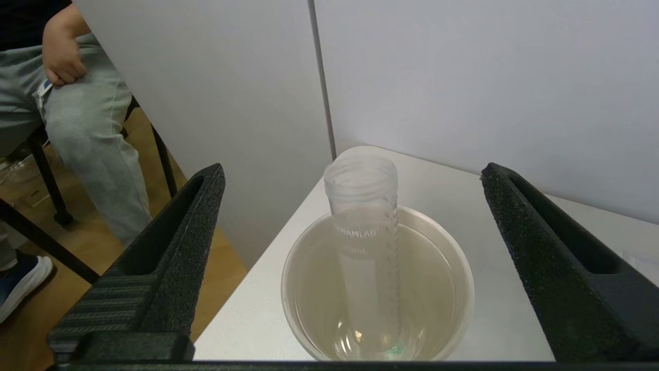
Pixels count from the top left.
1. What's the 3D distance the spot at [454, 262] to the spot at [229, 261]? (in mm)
The distance is about 1178 millimeters.
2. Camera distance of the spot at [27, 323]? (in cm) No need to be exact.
Looks like 117 centimeters.
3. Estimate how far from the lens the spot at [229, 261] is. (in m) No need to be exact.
Maybe 1.22 meters.
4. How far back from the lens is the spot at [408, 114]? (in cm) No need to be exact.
About 30 centimeters.
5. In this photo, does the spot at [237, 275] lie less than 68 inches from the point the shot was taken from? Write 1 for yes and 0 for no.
1
